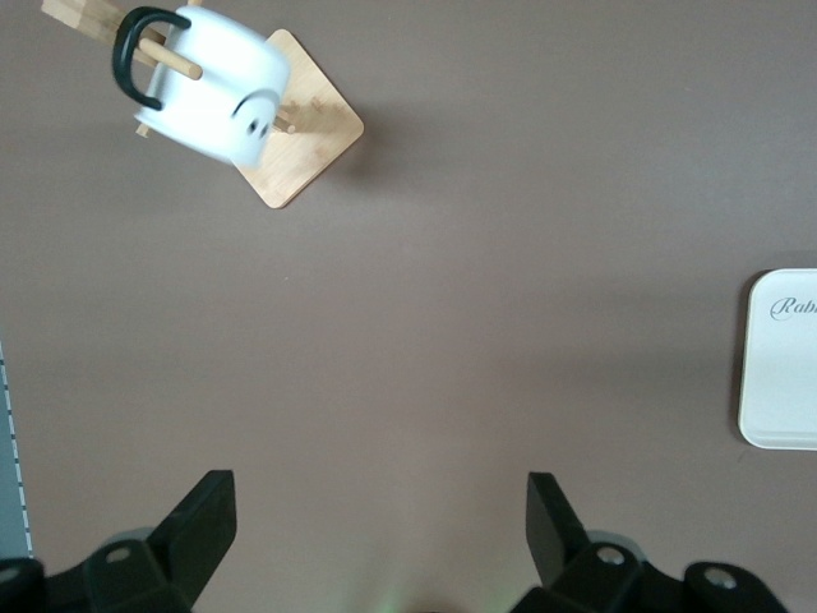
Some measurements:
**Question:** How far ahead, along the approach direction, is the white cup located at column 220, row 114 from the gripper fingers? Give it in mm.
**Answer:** 188 mm

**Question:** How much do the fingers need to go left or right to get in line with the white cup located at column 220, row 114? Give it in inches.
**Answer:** Left: 4.8 in

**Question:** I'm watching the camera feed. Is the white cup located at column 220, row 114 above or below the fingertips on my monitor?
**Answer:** Above

